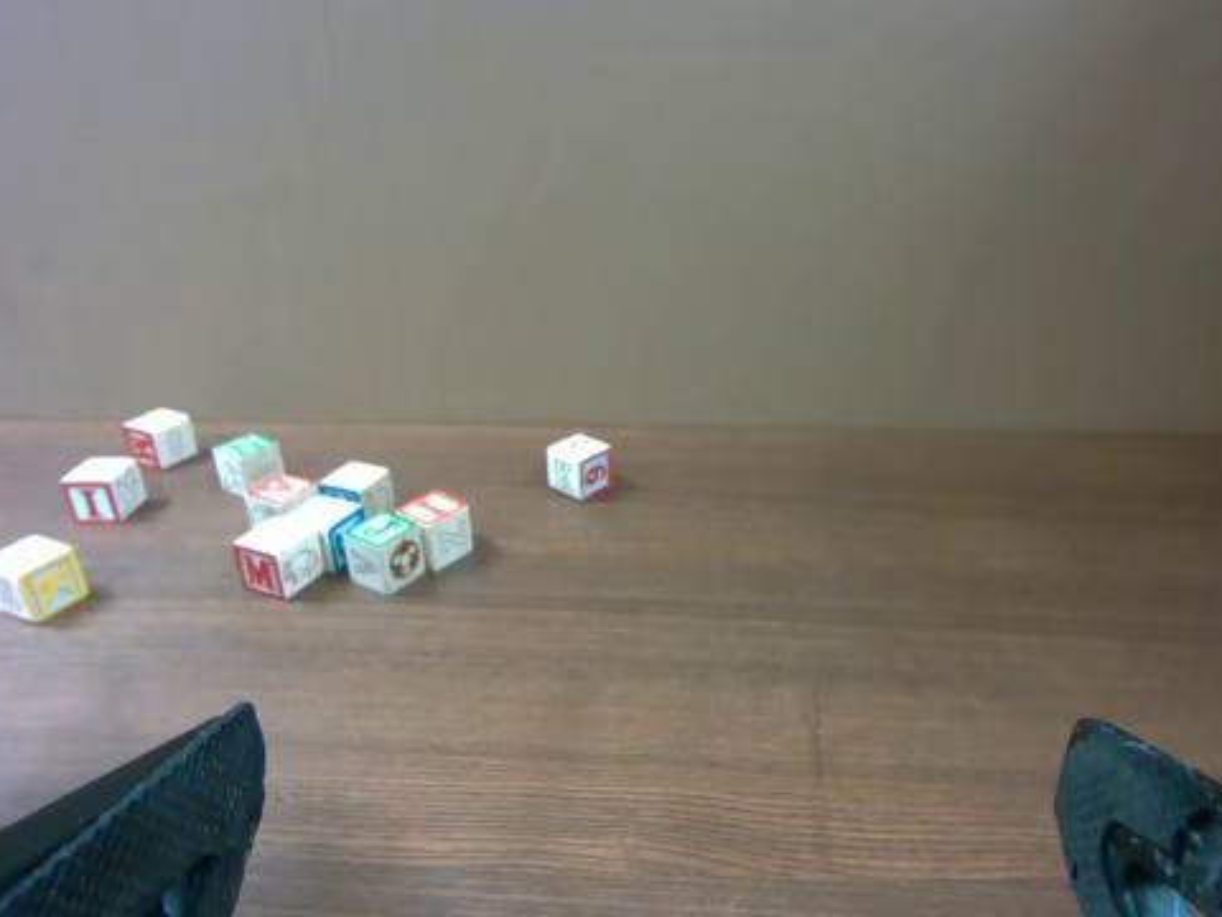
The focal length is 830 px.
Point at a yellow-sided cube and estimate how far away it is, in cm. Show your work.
Pixel: (31, 579)
Edges: (16, 541), (52, 614)
Size in pixels = √((52 - 16)² + (614 - 541)²) = 81 px
Real size ≈ 4.1 cm
Depth = focal length × real size / size in pixels = 830 × 4.1 / 81 = 42.0 cm
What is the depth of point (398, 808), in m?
0.311
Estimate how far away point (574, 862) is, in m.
0.291
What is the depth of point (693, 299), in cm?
60.2
